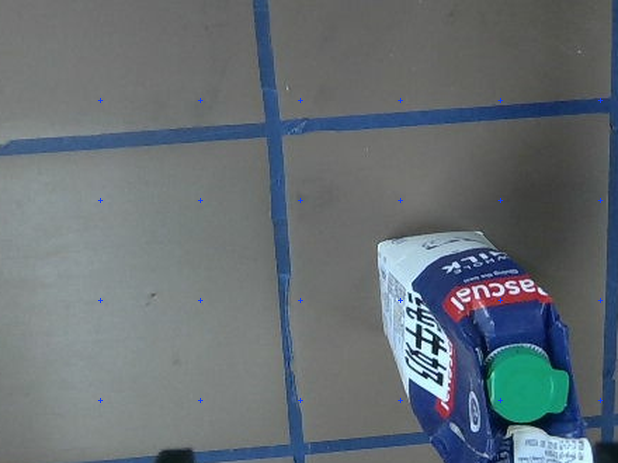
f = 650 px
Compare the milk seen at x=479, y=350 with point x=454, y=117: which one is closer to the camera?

the milk seen at x=479, y=350

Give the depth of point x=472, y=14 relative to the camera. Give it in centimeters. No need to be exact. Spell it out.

forty-three centimetres

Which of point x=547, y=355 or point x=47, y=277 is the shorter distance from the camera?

point x=547, y=355

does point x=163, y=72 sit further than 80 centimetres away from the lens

no

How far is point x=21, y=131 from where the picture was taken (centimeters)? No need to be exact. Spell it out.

forty-four centimetres

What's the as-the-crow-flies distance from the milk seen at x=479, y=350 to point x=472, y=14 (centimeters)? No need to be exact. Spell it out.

twenty-four centimetres

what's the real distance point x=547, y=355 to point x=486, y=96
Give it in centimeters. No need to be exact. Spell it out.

twenty-one centimetres

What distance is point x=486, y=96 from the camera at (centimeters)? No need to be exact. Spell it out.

forty-four centimetres

